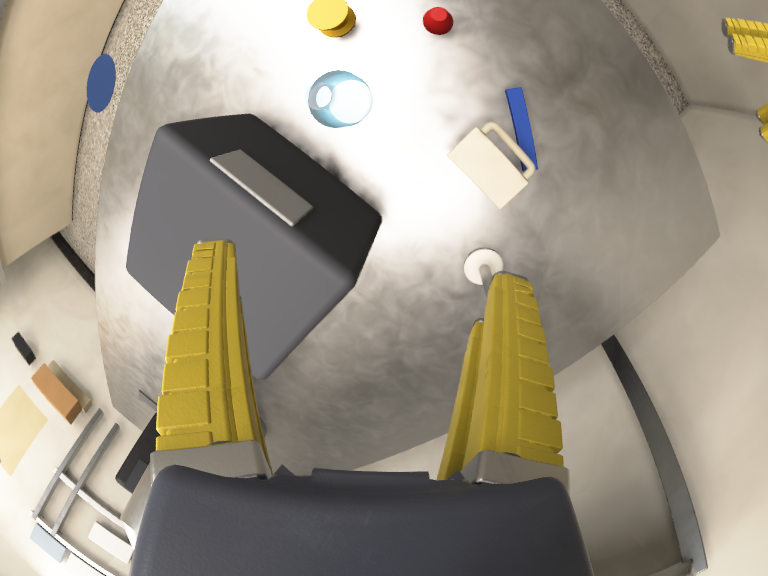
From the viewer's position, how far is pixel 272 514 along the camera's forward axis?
3.8cm

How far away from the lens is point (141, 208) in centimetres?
28.5

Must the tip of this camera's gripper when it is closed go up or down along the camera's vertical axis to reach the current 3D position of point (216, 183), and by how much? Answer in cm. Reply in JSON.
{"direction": "up", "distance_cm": 10.8}

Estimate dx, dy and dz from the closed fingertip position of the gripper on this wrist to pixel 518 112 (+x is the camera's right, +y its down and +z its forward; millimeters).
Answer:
(205, -256, 208)

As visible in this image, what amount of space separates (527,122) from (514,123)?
21 millimetres

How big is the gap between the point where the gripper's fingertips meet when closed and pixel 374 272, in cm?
40.0

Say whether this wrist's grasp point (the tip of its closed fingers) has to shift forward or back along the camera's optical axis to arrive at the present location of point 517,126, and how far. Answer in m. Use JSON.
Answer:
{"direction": "forward", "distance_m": 0.219}

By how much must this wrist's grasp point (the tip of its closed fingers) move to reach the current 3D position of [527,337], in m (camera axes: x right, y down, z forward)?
(0.062, 0.016, -0.048)

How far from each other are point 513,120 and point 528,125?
2.4cm

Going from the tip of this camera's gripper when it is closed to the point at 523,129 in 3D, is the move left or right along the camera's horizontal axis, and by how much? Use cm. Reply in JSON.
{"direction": "right", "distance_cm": 21.5}

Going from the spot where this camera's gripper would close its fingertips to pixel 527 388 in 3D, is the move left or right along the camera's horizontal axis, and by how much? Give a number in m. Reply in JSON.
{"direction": "right", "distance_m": 0.052}

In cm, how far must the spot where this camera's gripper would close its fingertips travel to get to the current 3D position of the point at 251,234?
19.6

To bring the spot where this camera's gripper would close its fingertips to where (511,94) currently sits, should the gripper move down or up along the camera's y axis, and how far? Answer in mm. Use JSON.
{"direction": "up", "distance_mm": 279}

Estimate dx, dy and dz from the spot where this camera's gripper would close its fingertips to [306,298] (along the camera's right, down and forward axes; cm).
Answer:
(-7.4, 1.0, 17.3)

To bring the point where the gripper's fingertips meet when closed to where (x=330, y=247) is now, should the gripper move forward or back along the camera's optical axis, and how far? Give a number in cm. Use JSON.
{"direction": "forward", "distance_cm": 16.2}

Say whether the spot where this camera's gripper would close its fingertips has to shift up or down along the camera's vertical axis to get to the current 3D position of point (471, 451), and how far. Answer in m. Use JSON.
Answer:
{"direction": "down", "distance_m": 0.041}

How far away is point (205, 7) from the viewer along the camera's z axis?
0.977ft

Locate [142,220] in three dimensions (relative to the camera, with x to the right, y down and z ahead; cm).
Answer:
(-31.3, -8.7, 29.4)

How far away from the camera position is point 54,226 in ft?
4.82

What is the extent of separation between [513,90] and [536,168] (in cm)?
12.4
